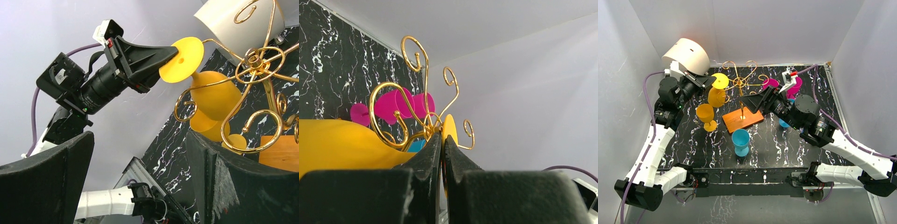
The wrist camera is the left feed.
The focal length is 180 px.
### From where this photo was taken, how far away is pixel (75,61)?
Approximately 64.2 centimetres.

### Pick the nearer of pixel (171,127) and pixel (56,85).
Pixel (56,85) is the nearer one.

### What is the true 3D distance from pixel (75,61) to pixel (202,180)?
approx 64.7 centimetres

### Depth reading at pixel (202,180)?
10.9 centimetres or so.

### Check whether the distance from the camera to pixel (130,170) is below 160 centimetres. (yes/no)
yes

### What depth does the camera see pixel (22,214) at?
Its depth is about 6.4 centimetres.

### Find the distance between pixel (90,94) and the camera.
Looks like 32.9 centimetres.

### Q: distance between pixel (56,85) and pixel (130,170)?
Close to 61.2 centimetres.

